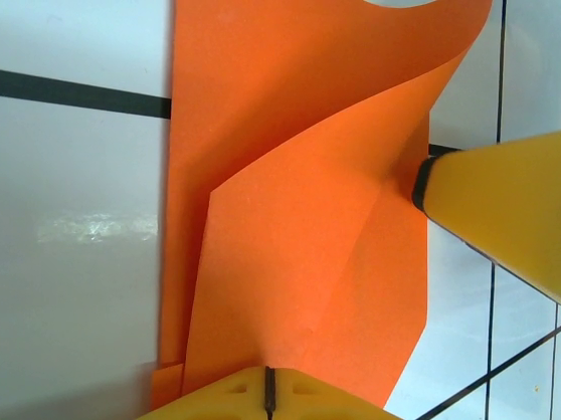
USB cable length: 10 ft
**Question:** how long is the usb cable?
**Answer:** The USB cable is 10 ft long.

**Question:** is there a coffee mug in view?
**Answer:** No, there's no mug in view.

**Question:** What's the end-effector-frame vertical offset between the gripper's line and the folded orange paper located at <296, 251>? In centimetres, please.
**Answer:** 2.7 cm up

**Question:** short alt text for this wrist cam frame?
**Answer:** Folded orange sheet on white surface with black lines

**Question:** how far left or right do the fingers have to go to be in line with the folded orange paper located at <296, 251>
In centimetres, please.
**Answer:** 0.6 cm right

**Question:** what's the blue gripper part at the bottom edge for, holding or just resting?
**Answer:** It's yellow, not blue; can't tell if it's holding.

